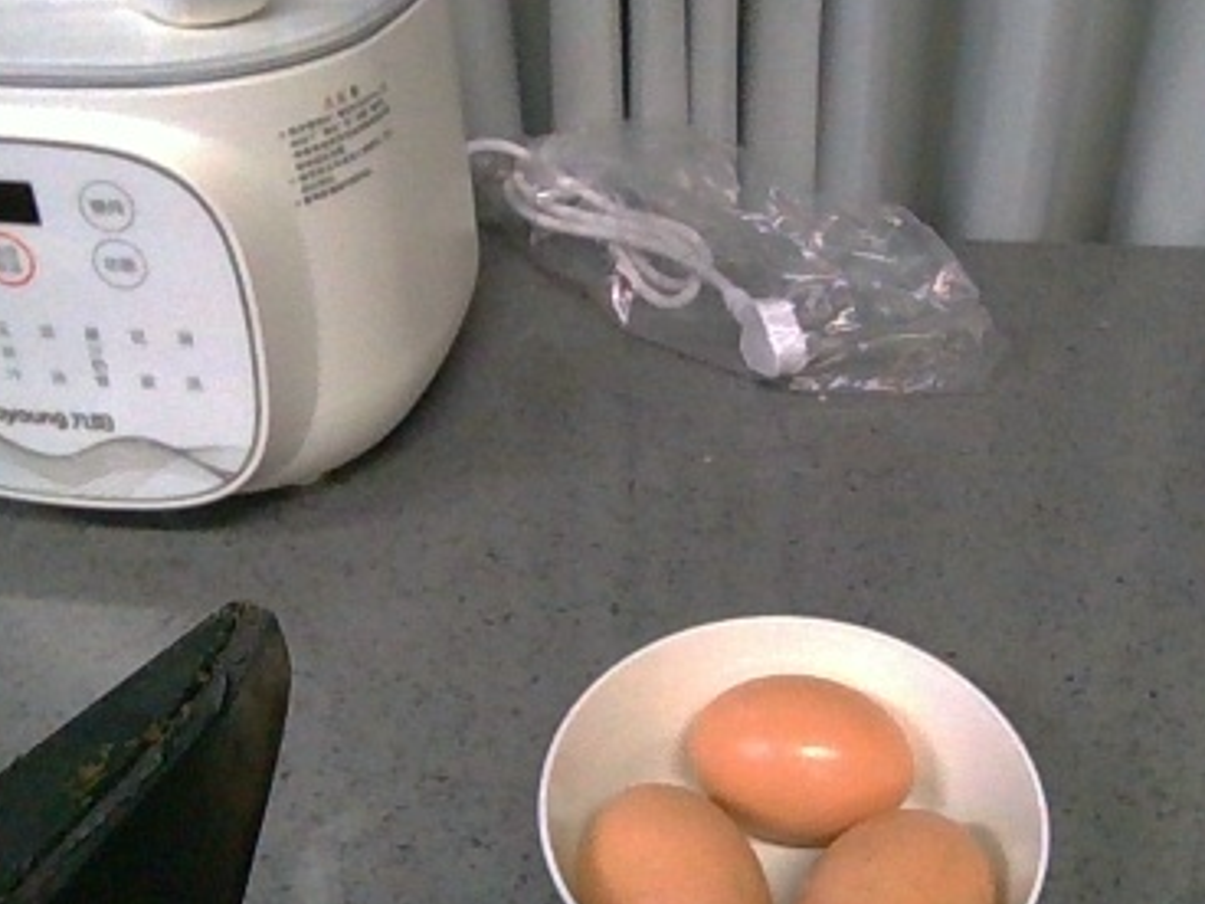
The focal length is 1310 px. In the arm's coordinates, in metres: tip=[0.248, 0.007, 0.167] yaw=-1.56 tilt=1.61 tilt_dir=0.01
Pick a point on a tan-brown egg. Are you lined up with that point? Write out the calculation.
Tan-brown egg: at (797, 754)
Spot straight below the gripper: below the image
Gap right in the image: about 0.014 m
Gap up in the image: about 0.160 m
Image right, in the arm's axes = (cos(yaw), sin(yaw)) = (cos(-1.56), sin(-1.56)) = (0.011, -1.000)
Image up, in the arm's axes = (-sin(yaw), cos(yaw)) = (1.000, 0.011)
Move = gap right * image right + gap up * image up = 0.014 * (0.011, -1.000) + 0.160 * (1.000, 0.011) = (0.160, -0.012) m
Target = tip + move = (0.248, 0.007) + (0.160, -0.012) = (0.408, -0.005) m
Length of the move = sqrt(0.160^2 + (-0.012)^2) = 0.160 m
Lined up (within 0.02 m)? 0.160 >= 0.02, so no
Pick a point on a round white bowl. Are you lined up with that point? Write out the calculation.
Round white bowl: at (623, 732)
Spot straight below the gripper: below the image
Gap right in the image: about -0.030 m
Gap up in the image: about 0.174 m
Image right, in the arm's axes = (cos(yaw), sin(yaw)) = (cos(-1.56), sin(-1.56)) = (0.011, -1.000)
Image up, in the arm's axes = (-sin(yaw), cos(yaw)) = (1.000, 0.011)
Move = gap right * image right + gap up * image up = -0.030 * (0.011, -1.000) + 0.174 * (1.000, 0.011) = (0.174, 0.032) m
Target = tip + move = (0.248, 0.007) + (0.174, 0.032) = (0.422, 0.039) m
Length of the move = sqrt(0.174^2 + 0.032^2) = 0.177 m
Lined up (within 0.02 m)? 0.177 >= 0.02, so no
